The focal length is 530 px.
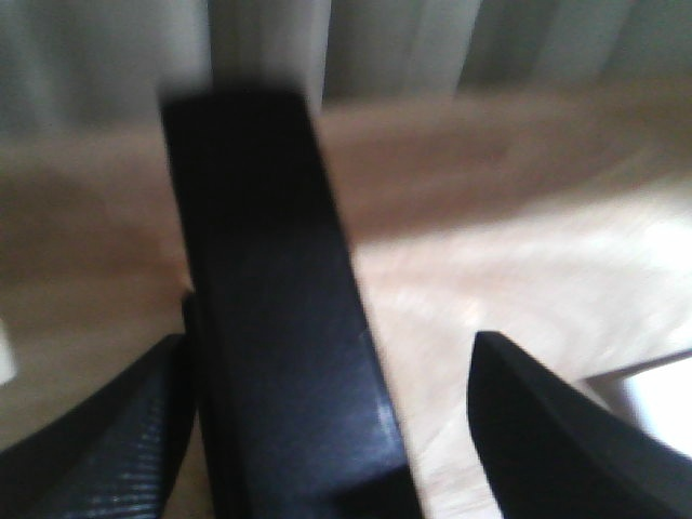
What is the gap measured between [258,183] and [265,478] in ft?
0.22

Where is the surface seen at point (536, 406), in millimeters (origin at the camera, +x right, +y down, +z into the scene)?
(34, 28, 89)

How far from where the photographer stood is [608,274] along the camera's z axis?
23.5cm

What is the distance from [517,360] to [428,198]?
15.7 centimetres

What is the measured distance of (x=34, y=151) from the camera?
0.25 m

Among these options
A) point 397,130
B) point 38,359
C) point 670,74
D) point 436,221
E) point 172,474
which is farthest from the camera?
point 670,74

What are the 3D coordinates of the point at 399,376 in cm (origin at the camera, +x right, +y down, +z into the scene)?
(2.4, 5.1, 19.2)

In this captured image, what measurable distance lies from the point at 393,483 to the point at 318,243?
0.06 m

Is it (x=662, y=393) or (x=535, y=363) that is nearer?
(x=535, y=363)

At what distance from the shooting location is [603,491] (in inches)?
2.62

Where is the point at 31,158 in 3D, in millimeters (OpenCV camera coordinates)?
(-138, -36, 246)

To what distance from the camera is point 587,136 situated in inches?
11.97

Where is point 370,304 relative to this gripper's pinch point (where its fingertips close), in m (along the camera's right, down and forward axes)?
(0.015, -0.003, 0.092)

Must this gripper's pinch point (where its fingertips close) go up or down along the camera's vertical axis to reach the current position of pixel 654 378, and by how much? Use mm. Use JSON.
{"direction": "down", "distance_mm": 23}

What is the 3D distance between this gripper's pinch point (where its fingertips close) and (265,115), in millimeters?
68

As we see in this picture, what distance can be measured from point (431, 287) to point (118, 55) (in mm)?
234

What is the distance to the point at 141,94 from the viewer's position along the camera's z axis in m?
0.32

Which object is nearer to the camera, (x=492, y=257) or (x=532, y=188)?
(x=492, y=257)

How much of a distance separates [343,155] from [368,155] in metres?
0.01

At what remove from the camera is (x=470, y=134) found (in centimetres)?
29.5

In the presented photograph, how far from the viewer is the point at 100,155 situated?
25.2 cm

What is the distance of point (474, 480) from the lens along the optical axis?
170mm

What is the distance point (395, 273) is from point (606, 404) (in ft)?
0.30

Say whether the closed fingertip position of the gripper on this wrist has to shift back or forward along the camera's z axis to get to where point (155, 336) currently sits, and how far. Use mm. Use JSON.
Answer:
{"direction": "forward", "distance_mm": 72}

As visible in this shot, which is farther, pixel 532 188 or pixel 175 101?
pixel 532 188

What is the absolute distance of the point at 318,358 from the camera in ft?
0.39

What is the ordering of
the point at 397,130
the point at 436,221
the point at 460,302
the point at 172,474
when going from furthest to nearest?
the point at 397,130 → the point at 436,221 → the point at 460,302 → the point at 172,474
